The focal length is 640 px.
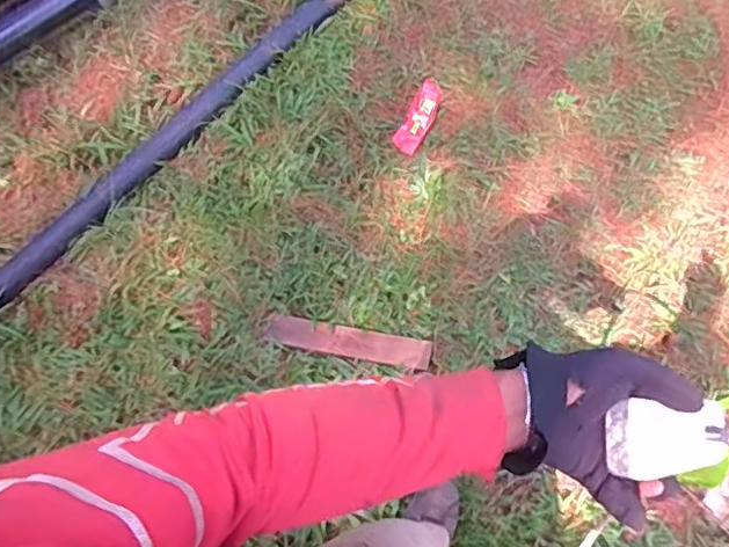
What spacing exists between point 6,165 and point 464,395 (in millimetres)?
1852

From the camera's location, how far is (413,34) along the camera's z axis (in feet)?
6.10

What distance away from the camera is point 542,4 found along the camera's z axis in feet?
6.07

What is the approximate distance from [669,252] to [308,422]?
1.38 meters

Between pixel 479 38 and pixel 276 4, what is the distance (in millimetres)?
612

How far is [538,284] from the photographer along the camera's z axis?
1558 millimetres

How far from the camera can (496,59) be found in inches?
70.83

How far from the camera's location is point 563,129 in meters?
1.70

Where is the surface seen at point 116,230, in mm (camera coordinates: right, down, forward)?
(-658, -116, 1751)

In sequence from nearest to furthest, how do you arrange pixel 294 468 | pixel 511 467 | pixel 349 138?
1. pixel 294 468
2. pixel 511 467
3. pixel 349 138

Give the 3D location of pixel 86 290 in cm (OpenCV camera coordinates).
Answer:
(-72.3, 4.4, 171.8)

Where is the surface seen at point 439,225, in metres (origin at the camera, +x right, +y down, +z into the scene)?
(0.191, -0.122, 1.622)

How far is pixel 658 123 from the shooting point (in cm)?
167.7

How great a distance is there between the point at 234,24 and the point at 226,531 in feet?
5.97

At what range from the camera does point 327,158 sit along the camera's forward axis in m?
1.74

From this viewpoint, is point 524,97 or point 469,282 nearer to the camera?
point 469,282

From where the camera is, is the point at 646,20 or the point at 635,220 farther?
the point at 646,20

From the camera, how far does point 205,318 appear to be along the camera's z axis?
64.10 inches

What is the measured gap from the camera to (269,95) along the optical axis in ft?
5.97

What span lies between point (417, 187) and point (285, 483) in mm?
1324

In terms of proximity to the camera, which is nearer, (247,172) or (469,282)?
(469,282)

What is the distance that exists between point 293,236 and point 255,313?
8.58 inches

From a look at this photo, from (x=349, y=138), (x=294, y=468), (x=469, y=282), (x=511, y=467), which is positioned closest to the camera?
(x=294, y=468)
